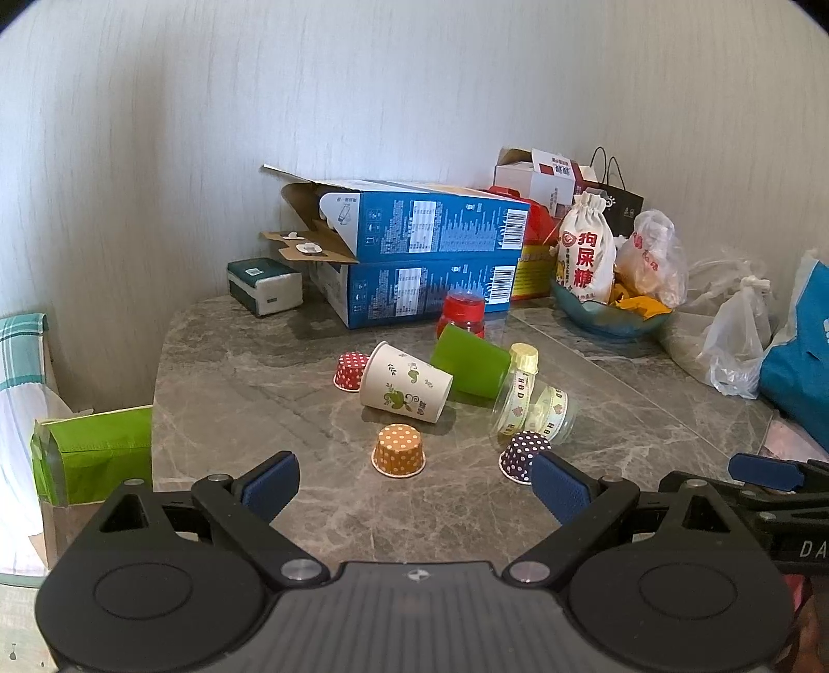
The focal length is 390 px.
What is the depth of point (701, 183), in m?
0.714
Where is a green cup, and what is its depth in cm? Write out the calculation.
Location: (479, 365)
Edges: (457, 390), (480, 338)
Apparent size = √((480 - 457)² + (390 - 338)²) = 57 px
Actual size ≈ 6.3 cm
Distance = focal length · actual size / apparent size = 390 · 6.3 / 57 = 43.1 cm
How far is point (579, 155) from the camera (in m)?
0.951
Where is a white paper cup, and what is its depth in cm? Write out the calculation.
Location: (401, 384)
Edges: (365, 370), (446, 397)
Apparent size = √((446 - 365)² + (397 - 370)²) = 85 px
Actual size ≈ 8.3 cm
Distance = focal length · actual size / apparent size = 390 · 8.3 / 85 = 38.1 cm
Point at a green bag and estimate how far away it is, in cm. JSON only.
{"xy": [110, 438], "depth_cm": 35.0}
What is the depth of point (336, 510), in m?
0.294
